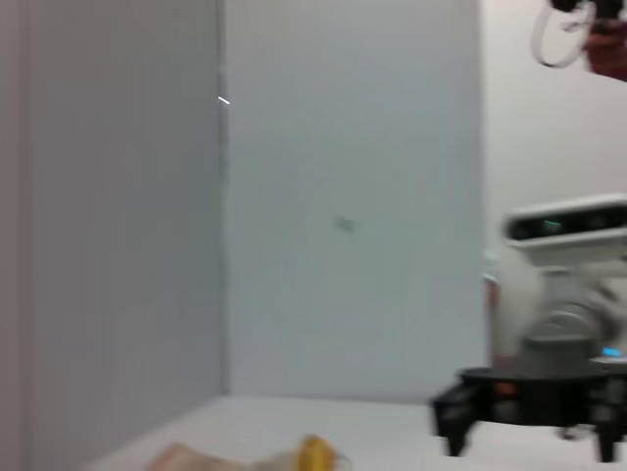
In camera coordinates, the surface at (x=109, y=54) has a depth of 698 mm.
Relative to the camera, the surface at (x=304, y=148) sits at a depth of 897 mm.
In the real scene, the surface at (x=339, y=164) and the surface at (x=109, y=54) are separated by 348 mm, point to point.
